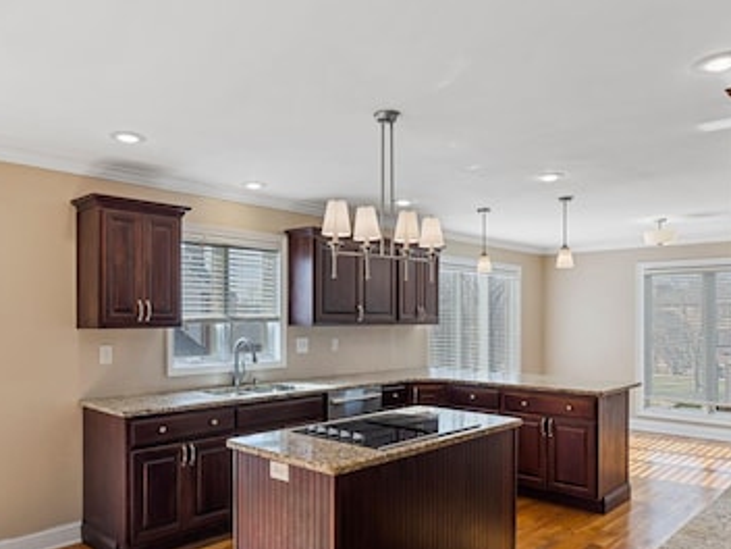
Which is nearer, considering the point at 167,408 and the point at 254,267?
the point at 167,408

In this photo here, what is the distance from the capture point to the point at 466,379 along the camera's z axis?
5282 mm

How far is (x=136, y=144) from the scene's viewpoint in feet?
11.9

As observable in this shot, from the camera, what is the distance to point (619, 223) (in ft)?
22.3

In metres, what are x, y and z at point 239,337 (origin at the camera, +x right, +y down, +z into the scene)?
(-1.02, 0.52, 4.89)

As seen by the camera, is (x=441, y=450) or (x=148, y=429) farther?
(x=148, y=429)

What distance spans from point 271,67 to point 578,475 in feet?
12.0

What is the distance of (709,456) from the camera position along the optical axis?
6.42 metres

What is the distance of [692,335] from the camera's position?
7591 millimetres

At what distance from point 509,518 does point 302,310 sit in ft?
8.19

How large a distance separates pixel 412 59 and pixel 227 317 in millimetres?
2841

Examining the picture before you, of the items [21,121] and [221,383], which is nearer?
[21,121]

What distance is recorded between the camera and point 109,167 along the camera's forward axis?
13.4 ft

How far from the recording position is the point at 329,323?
5.16 m

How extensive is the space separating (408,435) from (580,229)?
16.7ft

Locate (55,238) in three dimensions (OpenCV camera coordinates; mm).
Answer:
(-1957, -219, 3820)

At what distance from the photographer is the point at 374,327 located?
19.9 ft

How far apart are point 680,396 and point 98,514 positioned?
6773 millimetres

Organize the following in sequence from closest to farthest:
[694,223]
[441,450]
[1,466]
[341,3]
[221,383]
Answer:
1. [341,3]
2. [441,450]
3. [1,466]
4. [221,383]
5. [694,223]

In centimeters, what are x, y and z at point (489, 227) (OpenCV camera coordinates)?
(135, -49, 694)

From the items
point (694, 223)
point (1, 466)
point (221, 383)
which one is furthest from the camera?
point (694, 223)

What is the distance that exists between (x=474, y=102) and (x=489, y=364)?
5.36 meters

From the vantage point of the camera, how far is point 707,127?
3478 mm
